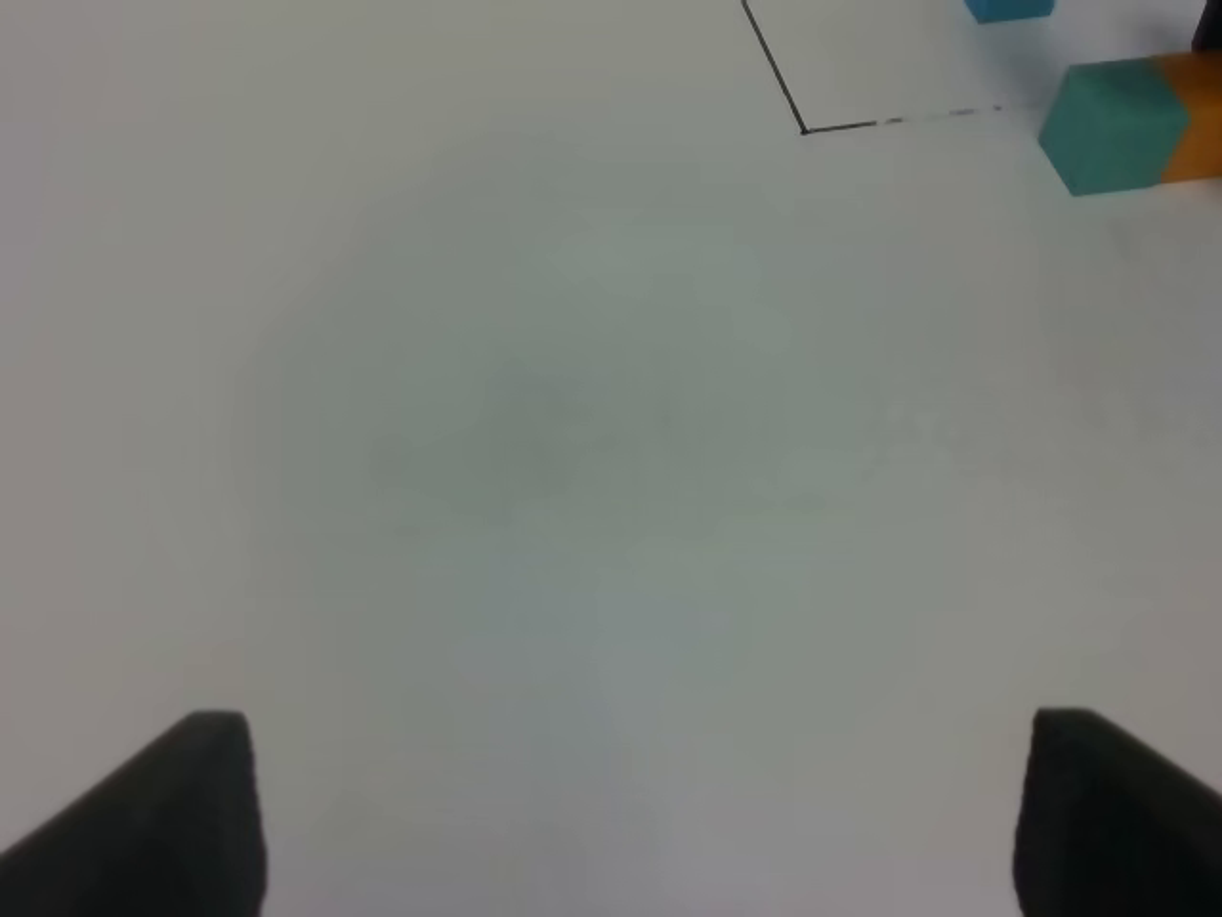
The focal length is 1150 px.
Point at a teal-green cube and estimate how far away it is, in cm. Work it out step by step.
Location: (1117, 119)
Edges: (1107, 64), (1122, 189)
Size in pixels = √((1122 - 1107)² + (189 - 64)²) = 126 px
Actual size ≈ 5.5 cm
Depth = focal length · actual size / size in pixels = 1150 · 5.5 / 126 = 50.2 cm
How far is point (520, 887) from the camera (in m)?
0.335
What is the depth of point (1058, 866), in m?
0.094
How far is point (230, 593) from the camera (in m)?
0.384
